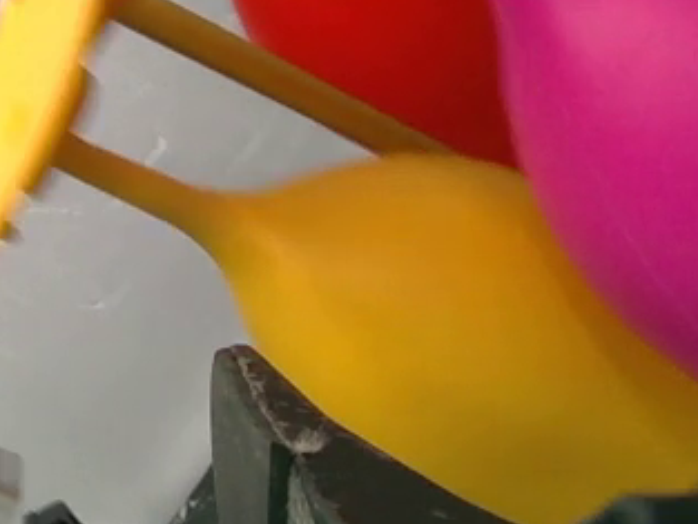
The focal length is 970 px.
Does the spot at <284, 168> fall at a range of less than 100 centimetres from the camera? -> yes
Along the optical axis, what's the offset from the spot at <656, 10> to the spot at <340, 54>? Reply in plain English. -> 11.4 centimetres.
The spot at <161, 83> is how far from the camera? Reply in plain English. -> I'd estimate 58.4 centimetres.
Length of the straight line joining the spot at <656, 10> and the spot at <154, 415>? Reply in plain English. -> My estimate is 58.8 centimetres.
what depth is the spot at <183, 150> at
Reply in plain English. -> Close to 61.2 centimetres.
